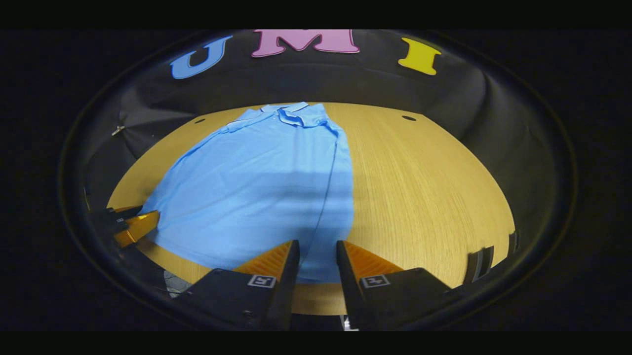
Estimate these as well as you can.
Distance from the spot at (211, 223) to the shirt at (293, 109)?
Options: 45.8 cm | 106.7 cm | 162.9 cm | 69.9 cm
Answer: 45.8 cm
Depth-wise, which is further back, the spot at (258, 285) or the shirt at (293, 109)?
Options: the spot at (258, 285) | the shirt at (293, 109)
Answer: the shirt at (293, 109)
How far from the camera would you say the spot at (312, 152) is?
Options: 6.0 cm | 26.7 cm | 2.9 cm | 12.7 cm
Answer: 26.7 cm
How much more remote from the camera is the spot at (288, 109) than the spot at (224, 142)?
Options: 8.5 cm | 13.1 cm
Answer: 13.1 cm
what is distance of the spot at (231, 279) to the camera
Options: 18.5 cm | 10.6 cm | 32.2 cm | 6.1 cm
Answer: 6.1 cm
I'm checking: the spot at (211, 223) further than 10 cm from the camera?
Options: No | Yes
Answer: Yes
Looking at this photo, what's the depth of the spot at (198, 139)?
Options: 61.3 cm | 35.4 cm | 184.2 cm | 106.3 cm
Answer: 35.4 cm
